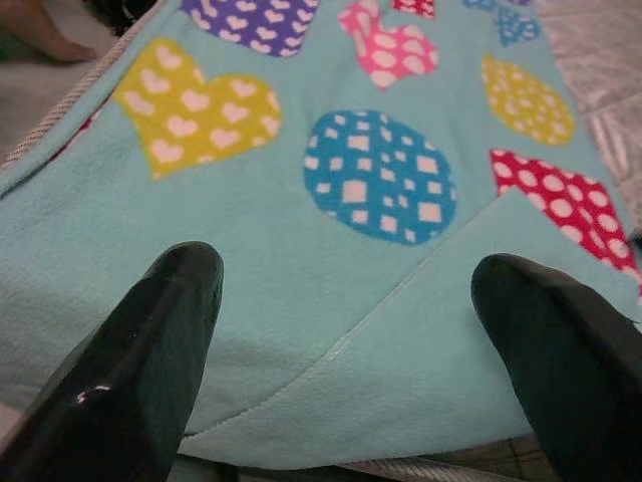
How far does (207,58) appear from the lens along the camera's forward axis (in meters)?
0.34

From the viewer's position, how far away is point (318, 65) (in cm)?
37.6

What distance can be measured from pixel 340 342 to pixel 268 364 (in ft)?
0.14

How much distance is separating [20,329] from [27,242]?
45 mm

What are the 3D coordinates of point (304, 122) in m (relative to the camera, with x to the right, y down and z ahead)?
(-0.017, -0.095, 0.330)

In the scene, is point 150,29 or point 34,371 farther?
point 150,29

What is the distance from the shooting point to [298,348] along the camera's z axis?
226mm

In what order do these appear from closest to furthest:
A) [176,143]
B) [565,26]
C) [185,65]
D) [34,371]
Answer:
[34,371]
[176,143]
[185,65]
[565,26]

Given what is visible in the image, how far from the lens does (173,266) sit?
84mm

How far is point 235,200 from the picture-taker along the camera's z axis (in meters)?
0.27

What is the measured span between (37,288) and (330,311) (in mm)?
154

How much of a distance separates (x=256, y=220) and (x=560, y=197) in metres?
0.29

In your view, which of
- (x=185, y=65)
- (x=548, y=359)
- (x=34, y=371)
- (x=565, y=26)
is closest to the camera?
(x=548, y=359)

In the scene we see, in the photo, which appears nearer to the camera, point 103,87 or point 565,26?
point 103,87

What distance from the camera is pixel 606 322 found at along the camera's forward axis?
6.7 centimetres

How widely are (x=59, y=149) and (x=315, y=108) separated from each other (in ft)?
0.62

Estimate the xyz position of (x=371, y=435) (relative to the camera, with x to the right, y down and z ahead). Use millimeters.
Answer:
(26, 111, 231)

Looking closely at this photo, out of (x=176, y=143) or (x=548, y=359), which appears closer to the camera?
(x=548, y=359)

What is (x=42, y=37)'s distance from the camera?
0.79 metres

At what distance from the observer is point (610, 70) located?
0.62 metres

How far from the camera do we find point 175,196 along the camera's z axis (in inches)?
10.08

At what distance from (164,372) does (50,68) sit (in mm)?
1007

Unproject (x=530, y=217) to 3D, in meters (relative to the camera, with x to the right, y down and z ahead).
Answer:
(0.172, -0.019, 0.342)
